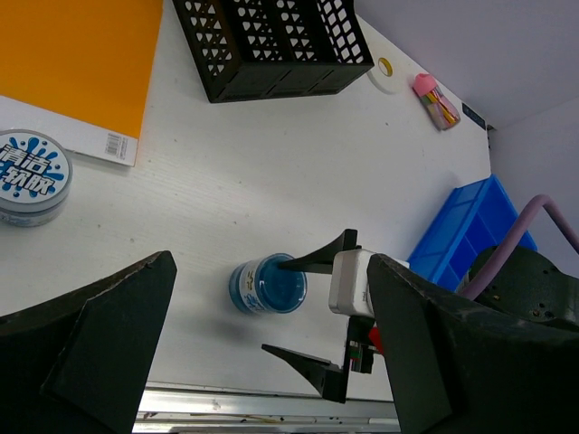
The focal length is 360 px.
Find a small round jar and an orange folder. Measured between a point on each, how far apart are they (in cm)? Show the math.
Small round jar: at (262, 288), depth ≈ 36.2 cm
Orange folder: at (77, 58), depth ≈ 37.7 cm
Offset in the image plane ≈ 31.6 cm
Depth offset = 37.7 − 36.2 = 1.5 cm
Straight-line distance = √(offset in the image plane² + depth offset²) = √(31.6² + 1.5²) = 31.6 cm
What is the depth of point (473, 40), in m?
0.739
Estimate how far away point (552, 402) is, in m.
0.052
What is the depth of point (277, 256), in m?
0.378
